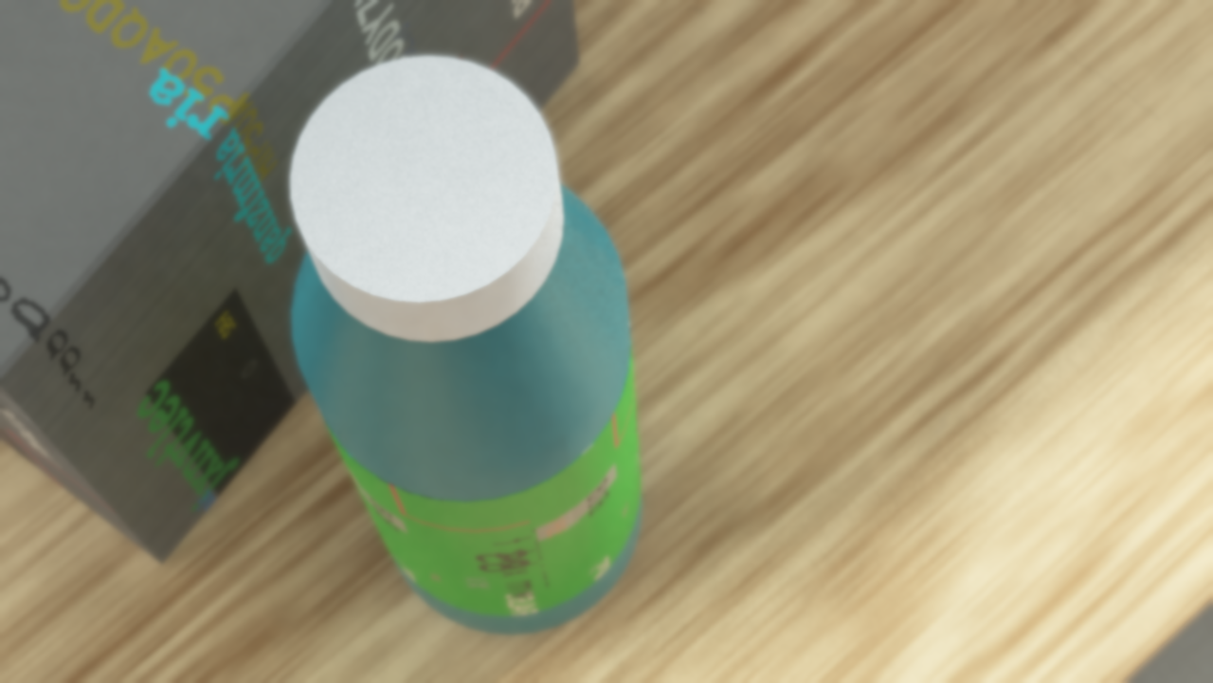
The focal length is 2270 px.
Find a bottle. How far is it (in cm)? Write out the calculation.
Position in the image: (468, 343)
Opposite edges: (323, 417), (622, 268)
Size in pixels = sqrt((622 - 323)^2 + (417 - 268)^2) = 334 px
Physical size: about 4.3 cm
Depth = focal length * physical size / size in pixels = 2270 * 4.3 / 334 = 29.2 cm
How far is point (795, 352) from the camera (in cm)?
39.4
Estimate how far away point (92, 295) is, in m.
0.300
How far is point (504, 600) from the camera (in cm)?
35.4
